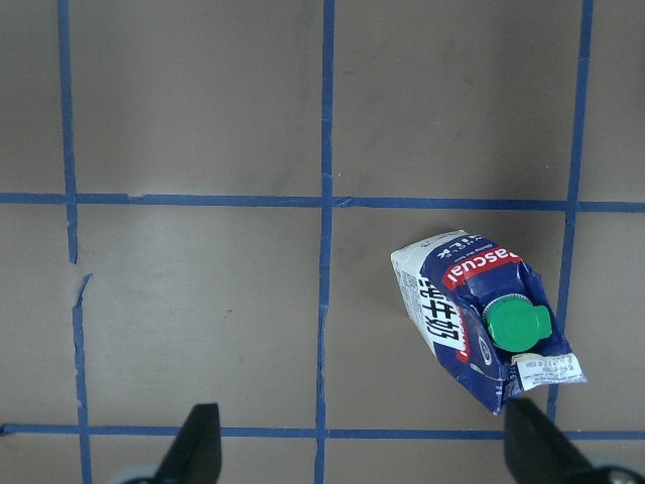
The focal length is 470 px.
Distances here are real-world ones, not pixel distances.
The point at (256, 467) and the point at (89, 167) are 13.6 inches apart.
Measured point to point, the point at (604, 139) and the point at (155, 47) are 16.9 inches apart.
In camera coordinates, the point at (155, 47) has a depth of 16.8 inches.
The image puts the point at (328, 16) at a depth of 16.7 inches.
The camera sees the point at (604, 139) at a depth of 17.5 inches.
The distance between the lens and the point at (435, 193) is 17.7 inches.
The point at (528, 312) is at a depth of 10.7 inches.
